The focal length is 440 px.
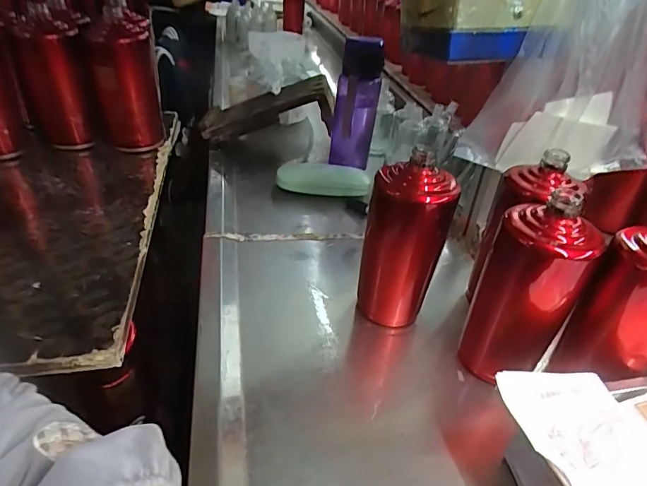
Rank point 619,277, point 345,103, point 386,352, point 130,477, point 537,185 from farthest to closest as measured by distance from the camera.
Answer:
point 345,103 > point 386,352 > point 537,185 > point 619,277 > point 130,477

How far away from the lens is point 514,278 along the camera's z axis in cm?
40.3

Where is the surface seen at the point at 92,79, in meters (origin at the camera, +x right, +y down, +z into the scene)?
(-0.340, -0.240, 0.650)

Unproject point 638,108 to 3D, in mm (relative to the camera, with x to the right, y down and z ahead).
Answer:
(345, -147, 484)

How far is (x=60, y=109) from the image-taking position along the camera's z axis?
0.673 meters

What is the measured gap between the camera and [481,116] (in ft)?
1.725

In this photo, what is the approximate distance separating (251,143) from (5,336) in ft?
1.948

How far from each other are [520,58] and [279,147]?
0.572 m

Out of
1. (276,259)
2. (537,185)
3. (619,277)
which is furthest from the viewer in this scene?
(276,259)

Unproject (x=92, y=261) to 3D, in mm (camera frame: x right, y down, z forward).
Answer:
(-242, 20, 464)

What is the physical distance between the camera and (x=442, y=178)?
1.406 ft

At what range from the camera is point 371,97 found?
2.532 ft

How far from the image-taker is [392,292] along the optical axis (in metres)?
0.495

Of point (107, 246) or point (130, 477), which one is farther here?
point (107, 246)

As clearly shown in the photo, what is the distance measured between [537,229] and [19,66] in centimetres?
73.3

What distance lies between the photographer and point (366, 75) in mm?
725

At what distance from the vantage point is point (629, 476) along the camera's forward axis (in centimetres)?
31.4

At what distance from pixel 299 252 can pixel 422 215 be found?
0.722 ft

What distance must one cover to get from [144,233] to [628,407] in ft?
1.647

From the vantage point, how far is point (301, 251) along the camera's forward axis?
24.01 inches

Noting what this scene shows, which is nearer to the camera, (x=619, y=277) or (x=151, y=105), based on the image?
(x=619, y=277)

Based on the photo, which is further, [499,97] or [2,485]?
[499,97]

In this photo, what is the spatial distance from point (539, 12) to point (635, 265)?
0.867 ft
